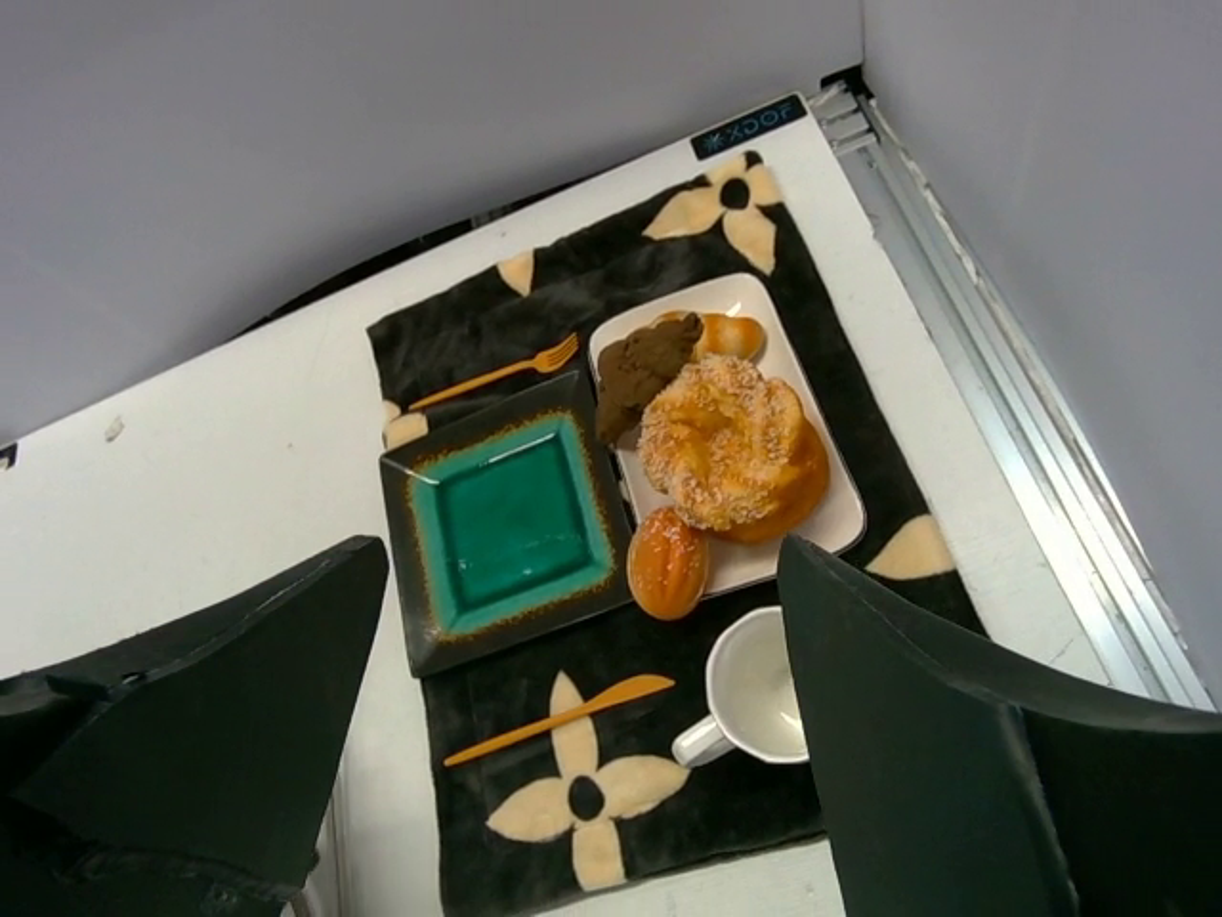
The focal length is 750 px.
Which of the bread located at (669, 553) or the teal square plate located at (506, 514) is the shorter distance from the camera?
Closer: the bread
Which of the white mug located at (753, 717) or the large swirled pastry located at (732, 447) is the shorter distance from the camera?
Closer: the white mug
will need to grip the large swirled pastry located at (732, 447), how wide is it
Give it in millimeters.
Roughly 128 mm.
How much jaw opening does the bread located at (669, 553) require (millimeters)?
Roughly 61 mm.
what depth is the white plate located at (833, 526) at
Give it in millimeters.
523 mm.
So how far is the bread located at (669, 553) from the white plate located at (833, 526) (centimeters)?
About 12.0 cm.
